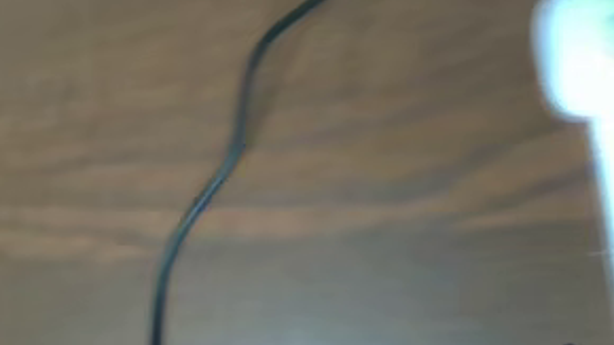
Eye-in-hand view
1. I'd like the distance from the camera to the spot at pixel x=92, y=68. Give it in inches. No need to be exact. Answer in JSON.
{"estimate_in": 15}
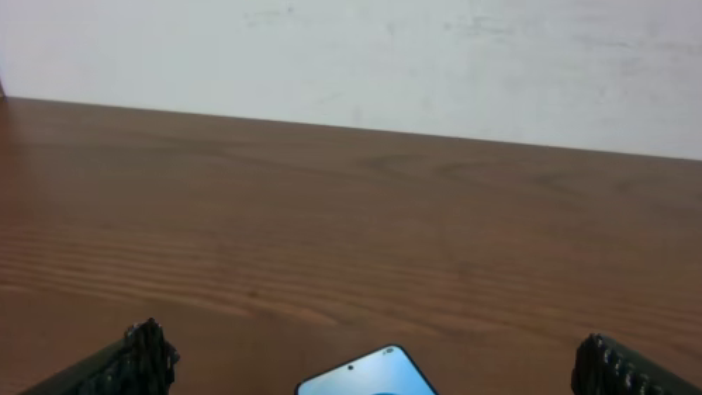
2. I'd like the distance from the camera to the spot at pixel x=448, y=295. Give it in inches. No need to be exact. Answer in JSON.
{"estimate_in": 14}
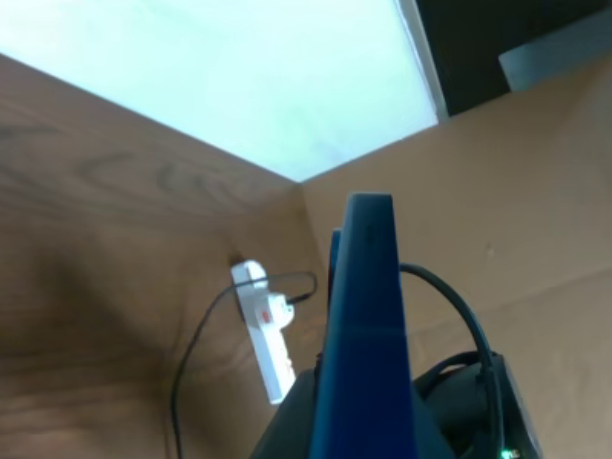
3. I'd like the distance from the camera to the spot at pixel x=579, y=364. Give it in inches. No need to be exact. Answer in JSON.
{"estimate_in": 36}
